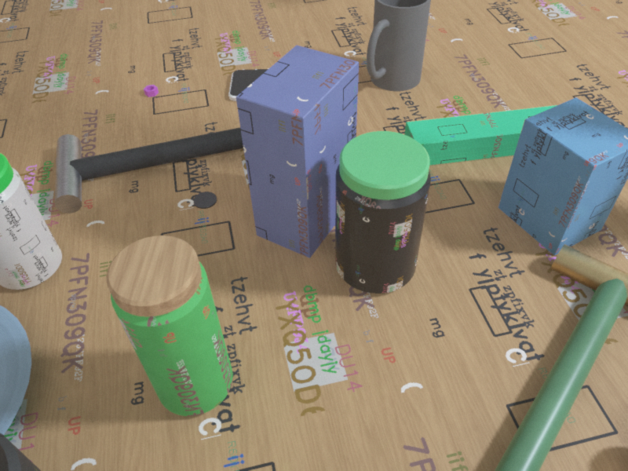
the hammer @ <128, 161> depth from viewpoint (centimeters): 63.1
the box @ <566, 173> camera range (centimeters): 49.1
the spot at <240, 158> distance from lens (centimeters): 66.1
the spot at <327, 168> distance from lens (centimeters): 50.8
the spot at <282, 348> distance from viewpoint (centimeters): 48.3
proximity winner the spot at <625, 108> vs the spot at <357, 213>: spot at <357, 213>
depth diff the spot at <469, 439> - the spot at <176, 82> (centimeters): -35.3
